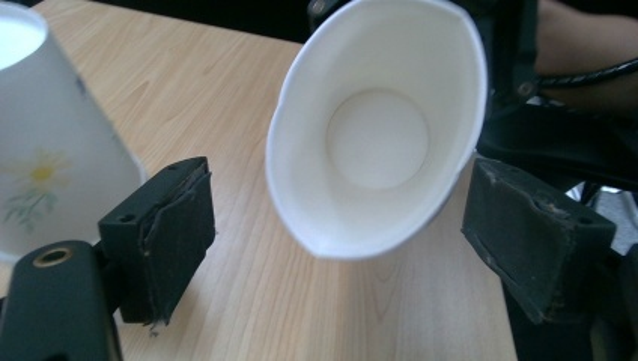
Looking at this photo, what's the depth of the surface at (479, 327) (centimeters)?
24.3 cm
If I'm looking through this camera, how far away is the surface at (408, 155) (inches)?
6.0 in
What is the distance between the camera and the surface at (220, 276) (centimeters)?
24.3 cm
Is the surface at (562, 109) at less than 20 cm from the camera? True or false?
False
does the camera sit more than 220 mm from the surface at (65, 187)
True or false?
False
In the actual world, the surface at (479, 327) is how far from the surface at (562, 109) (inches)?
11.7 in
